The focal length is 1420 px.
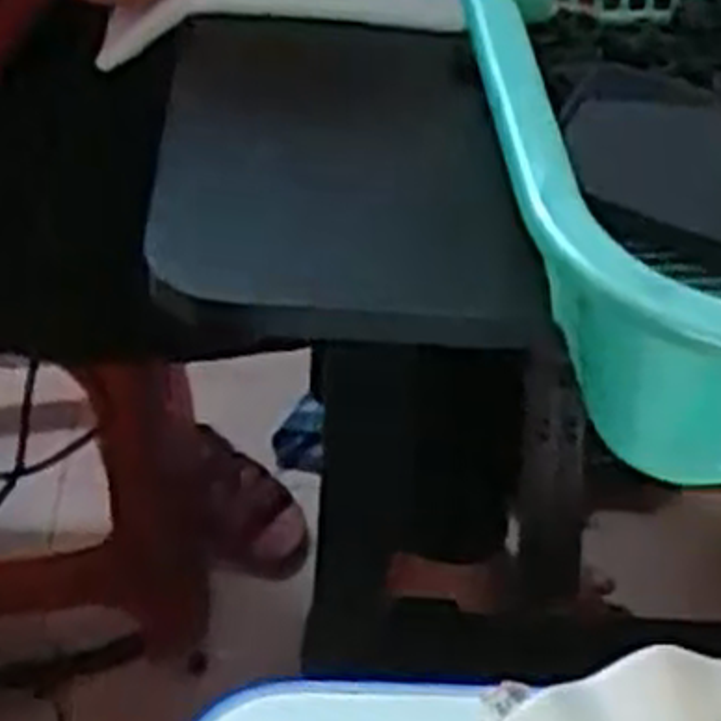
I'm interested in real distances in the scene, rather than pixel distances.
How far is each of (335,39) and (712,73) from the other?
16.1 cm

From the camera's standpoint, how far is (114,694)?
4.280 ft

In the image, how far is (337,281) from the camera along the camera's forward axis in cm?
49.3

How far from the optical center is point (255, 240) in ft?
1.641

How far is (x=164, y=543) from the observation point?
133.0cm

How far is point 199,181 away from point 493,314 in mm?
116

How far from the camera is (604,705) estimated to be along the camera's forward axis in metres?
0.466

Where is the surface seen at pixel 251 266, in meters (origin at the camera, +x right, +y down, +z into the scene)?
(-0.038, -0.033, 0.495)

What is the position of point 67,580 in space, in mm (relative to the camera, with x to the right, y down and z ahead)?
(-247, 186, 1197)

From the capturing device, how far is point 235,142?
517mm

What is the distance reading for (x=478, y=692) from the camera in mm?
491

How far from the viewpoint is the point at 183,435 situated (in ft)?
4.698

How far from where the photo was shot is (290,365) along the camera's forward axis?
1709mm

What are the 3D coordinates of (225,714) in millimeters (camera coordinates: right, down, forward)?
(-45, 118, 474)
